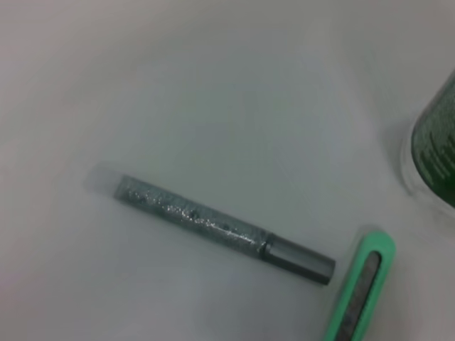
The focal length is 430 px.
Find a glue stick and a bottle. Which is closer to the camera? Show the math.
Glue stick: at (214, 224), depth ~ 20.8 cm
Bottle: at (437, 149), depth ~ 16.6 cm
Depths: 16.6 < 20.8
Closer: bottle
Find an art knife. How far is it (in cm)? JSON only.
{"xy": [359, 288], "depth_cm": 20.0}
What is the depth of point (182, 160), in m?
0.227
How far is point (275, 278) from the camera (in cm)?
20.6
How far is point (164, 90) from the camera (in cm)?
24.0
